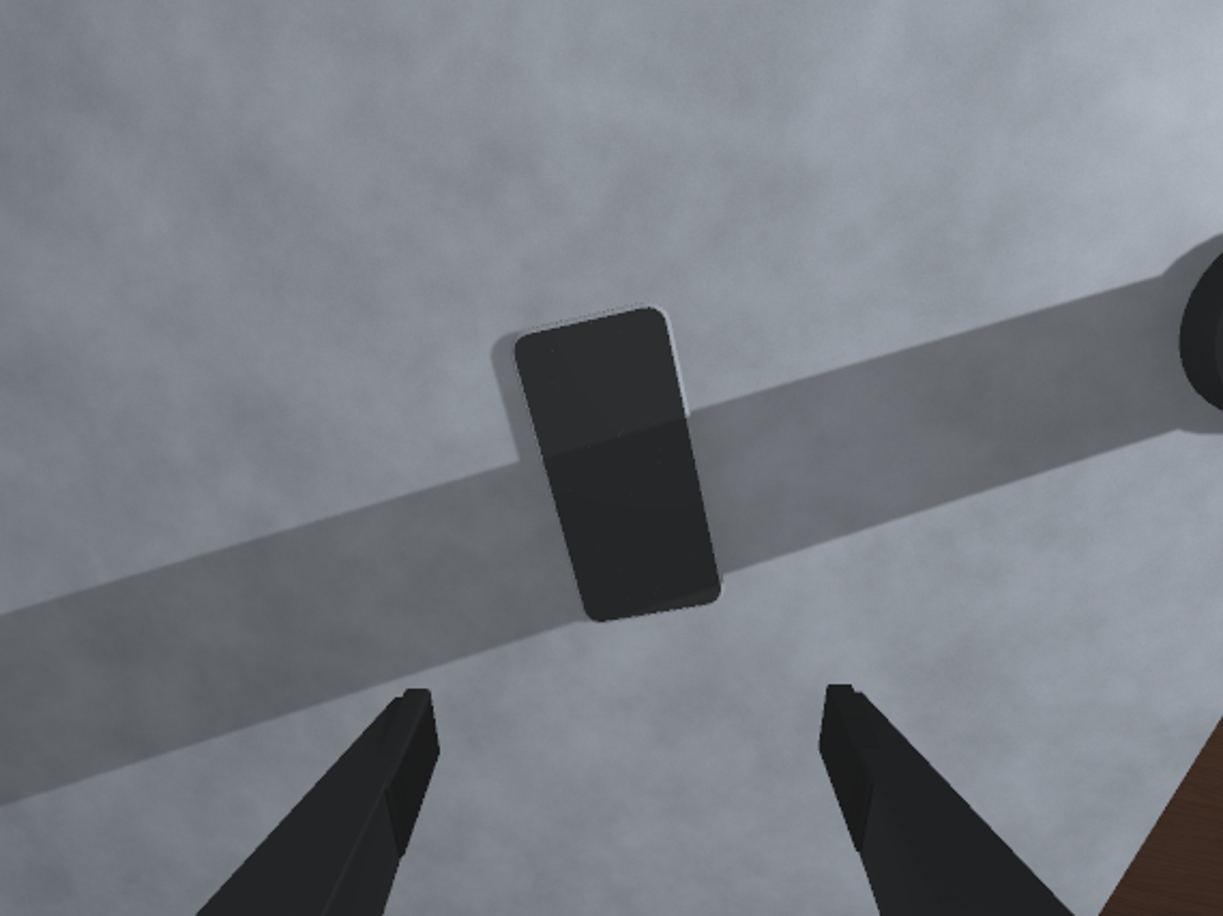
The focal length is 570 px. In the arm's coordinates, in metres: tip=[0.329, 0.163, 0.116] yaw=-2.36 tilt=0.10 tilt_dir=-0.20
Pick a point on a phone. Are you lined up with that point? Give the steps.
Phone: pixel (621, 462)
Going straight down, the gripper lands at: (645, 473)
Gap right in the image: about -0.011 m
Gap up in the image: about 0.006 m
Image right, in the arm's axes = (cos(yaw), sin(yaw)) = (cos(-2.36), sin(-2.36)) = (-0.710, -0.704)
Image up, in the arm's axes = (-sin(yaw), cos(yaw)) = (0.704, -0.710)
Move = gap right * image right + gap up * image up = -0.011 * (-0.710, -0.704) + 0.006 * (0.704, -0.710) = (0.012, 0.003) m
New position = tip + move = (0.329, 0.163) + (0.012, 0.003) = (0.341, 0.166) m
Distance to move = sqrt(0.012^2 + 0.003^2) = 0.012 m
Lined up (within 0.02 m)? 0.012 < 0.02, so yes
